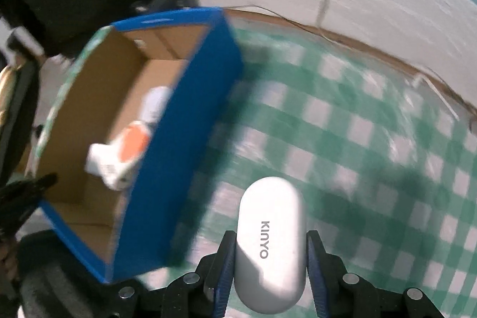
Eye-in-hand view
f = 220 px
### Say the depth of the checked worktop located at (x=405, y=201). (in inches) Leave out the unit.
9.7

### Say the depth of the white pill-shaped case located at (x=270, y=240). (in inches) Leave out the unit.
4.3

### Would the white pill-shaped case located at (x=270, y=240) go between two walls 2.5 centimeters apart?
Nope.

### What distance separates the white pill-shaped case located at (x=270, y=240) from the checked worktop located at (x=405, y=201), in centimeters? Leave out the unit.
22.4

